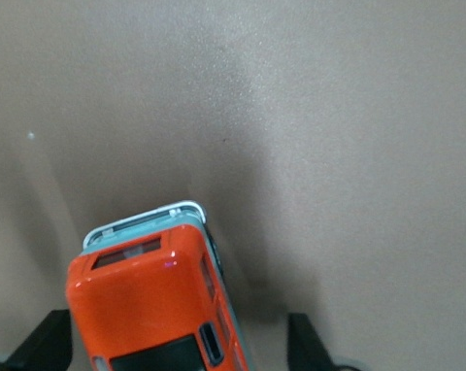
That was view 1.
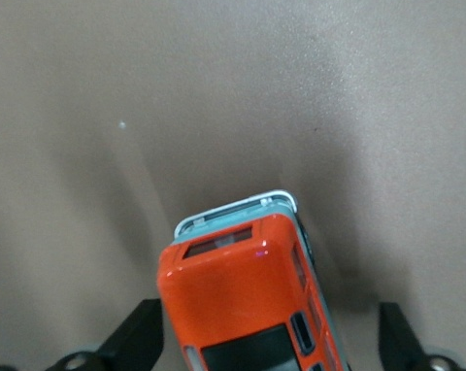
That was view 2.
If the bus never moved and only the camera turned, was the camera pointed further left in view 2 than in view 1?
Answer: Yes
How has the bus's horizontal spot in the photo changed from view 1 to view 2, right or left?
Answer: Right
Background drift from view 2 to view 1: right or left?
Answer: Left
